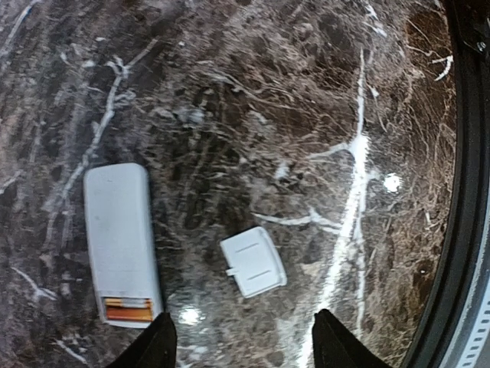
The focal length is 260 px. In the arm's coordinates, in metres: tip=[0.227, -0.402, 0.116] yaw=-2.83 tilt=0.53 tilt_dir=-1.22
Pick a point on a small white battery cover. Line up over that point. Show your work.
Small white battery cover: pixel (250, 253)
Spot straight below the gripper: (246, 271)
Gap right in the picture: about 0.004 m
Gap up in the picture: about 0.015 m
Picture right, in the arm's axes = (cos(yaw), sin(yaw)) = (cos(-2.83), sin(-2.83)) = (-0.952, -0.307)
Picture up, in the arm's axes = (-sin(yaw), cos(yaw)) = (0.307, -0.952)
Move = gap right * picture right + gap up * picture up = 0.004 * (-0.952, -0.307) + 0.015 * (0.307, -0.952) = (0.001, -0.016) m
Target = tip + move = (0.227, -0.402) + (0.001, -0.016) = (0.228, -0.418) m
Distance to move = sqrt(0.001^2 + (-0.016)^2) = 0.016 m
Lined up before the move (within 0.02 m)? 0.016 < 0.02, so yes
